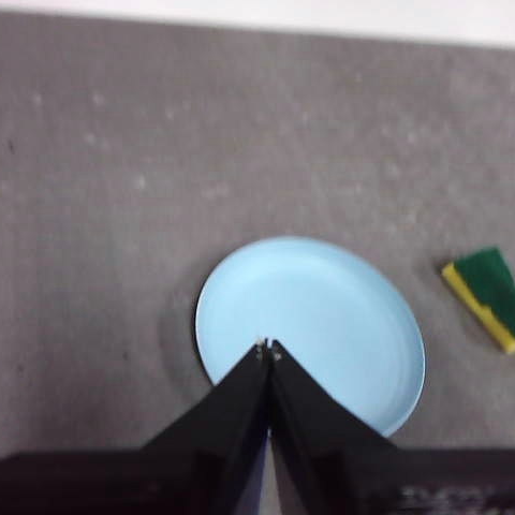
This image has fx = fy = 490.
**Along the gripper's forward direction, how far do the fingertips have left to the plate near (x=310, y=332)?**
27.0 cm.

**Along the gripper's axis, how far is the sponge near (x=501, y=299) ahead of the jaws?**
32.0 cm.

**The plate near (x=310, y=332): left or right of the hand?**
Right.

